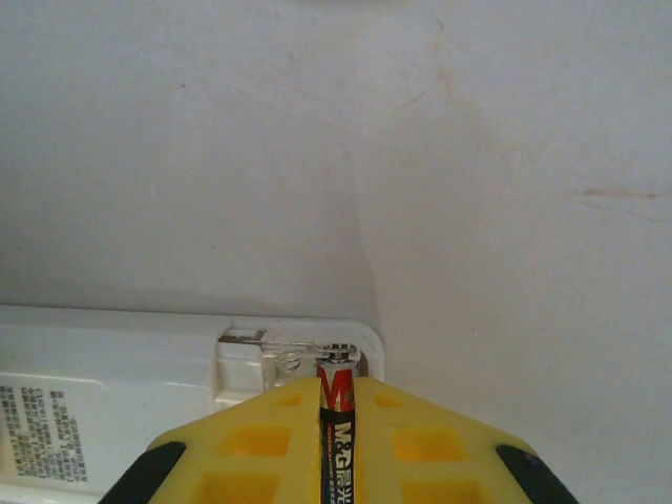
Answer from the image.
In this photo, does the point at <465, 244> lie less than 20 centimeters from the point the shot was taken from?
yes

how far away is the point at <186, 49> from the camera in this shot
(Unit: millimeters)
93 millimeters

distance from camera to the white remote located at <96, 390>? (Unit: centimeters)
9.5 centimeters

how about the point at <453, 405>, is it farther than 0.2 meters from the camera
no

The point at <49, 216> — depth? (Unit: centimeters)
10.9 centimeters

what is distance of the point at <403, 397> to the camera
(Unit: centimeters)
8.0 centimeters

